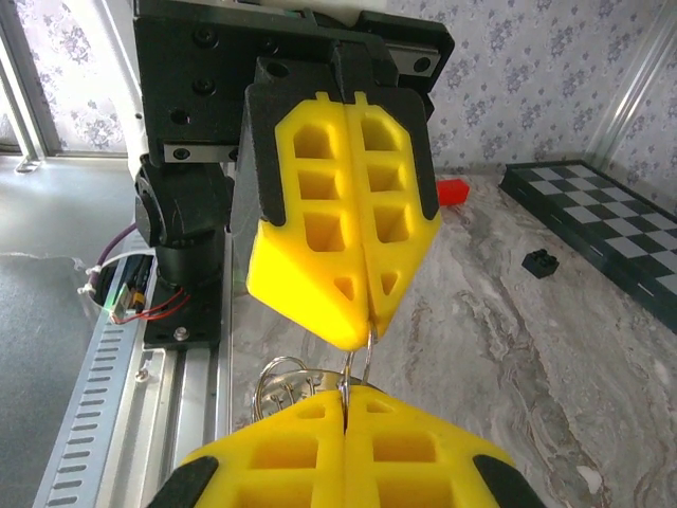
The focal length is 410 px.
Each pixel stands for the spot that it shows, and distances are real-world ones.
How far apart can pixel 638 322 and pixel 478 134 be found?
431 millimetres

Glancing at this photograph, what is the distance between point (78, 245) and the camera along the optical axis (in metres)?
0.49

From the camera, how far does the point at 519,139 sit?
2.635 feet

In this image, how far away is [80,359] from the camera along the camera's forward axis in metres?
0.37

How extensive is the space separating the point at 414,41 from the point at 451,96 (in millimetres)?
639

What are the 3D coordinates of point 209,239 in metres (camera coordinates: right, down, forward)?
(-0.129, -0.015, 0.409)

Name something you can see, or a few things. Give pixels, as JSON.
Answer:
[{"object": "keyring", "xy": [277, 386]}]

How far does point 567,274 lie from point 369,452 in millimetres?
575

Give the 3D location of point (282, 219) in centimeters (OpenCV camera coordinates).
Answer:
(-1.3, -0.8, 9.8)

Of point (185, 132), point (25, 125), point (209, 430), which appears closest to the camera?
point (185, 132)

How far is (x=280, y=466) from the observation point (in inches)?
2.89

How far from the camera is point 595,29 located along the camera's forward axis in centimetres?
69.1

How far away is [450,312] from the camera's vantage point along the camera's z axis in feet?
1.55

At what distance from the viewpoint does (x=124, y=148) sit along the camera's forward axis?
2.212 feet

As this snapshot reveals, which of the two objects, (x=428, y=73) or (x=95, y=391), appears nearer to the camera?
(x=428, y=73)

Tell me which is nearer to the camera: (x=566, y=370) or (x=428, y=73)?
(x=428, y=73)

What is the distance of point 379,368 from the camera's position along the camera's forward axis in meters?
0.40

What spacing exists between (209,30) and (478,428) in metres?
0.37
